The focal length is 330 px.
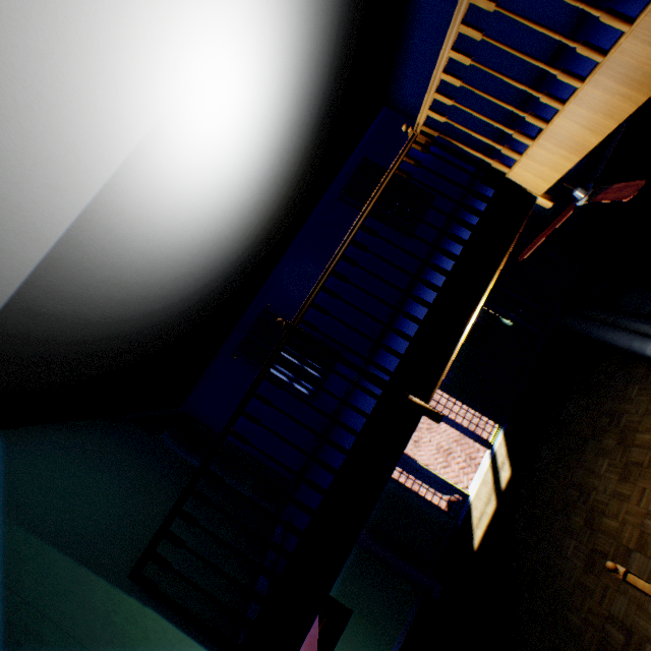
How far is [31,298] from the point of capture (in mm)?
2910

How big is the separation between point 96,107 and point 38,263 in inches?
54.4

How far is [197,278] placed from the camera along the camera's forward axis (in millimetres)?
5254

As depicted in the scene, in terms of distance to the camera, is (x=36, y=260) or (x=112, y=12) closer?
(x=112, y=12)

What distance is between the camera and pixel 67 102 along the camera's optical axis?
7.75 ft

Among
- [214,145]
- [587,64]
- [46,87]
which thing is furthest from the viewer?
[214,145]

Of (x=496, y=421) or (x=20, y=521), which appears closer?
(x=20, y=521)

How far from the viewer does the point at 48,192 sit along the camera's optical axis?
2.57m

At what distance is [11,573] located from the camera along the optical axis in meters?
2.15

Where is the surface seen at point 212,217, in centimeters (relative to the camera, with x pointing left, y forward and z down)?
(164, 471, -157)

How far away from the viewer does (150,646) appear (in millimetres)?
2223

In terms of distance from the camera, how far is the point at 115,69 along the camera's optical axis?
8.30 feet

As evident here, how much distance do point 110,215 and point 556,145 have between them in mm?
4135

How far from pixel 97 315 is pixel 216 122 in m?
2.62

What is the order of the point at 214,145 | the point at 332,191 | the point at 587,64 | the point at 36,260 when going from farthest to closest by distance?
the point at 332,191 > the point at 214,145 > the point at 587,64 > the point at 36,260

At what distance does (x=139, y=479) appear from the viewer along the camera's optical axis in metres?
3.99

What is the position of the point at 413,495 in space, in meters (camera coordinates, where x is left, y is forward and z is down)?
(-2.00, 7.38, 3.86)

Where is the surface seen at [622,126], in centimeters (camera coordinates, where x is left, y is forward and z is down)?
(-315, 346, -211)

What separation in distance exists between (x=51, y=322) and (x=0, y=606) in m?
2.28

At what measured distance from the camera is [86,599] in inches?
89.4

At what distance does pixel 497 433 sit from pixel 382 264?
491 cm

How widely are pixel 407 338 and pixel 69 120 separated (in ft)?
10.5

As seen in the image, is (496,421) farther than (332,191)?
No
